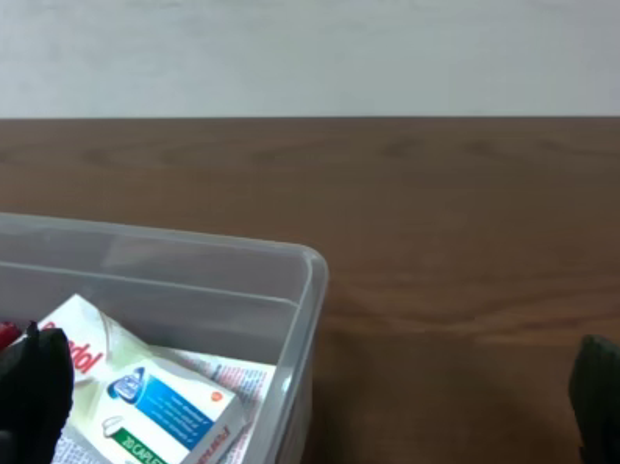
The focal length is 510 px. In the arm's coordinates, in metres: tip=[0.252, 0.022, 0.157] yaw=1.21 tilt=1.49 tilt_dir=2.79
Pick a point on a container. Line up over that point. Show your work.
Container: at (216, 294)
Spot straight below the gripper: below the image
Offset right in the image ≈ -0.064 m
Offset up in the image ≈ 0.137 m
Image right, in the arm's axes = (cos(yaw), sin(yaw)) = (cos(1.21), sin(1.21)) = (0.353, 0.936)
Image up, in the arm's axes = (-sin(yaw), cos(yaw)) = (-0.936, 0.353)
Move = offset right · image right + offset up · image up = -0.064 · (0.353, 0.936) + 0.137 · (-0.936, 0.353) = (-0.151, -0.012) m
New position = tip + move = (0.252, 0.022) + (-0.151, -0.012) = (0.101, 0.010) m
Distance to move = √((-0.151)² + (-0.012)²) = 0.151 m
Lined up already (within 0.02 m)? 0.151 ≥ 0.02, so no
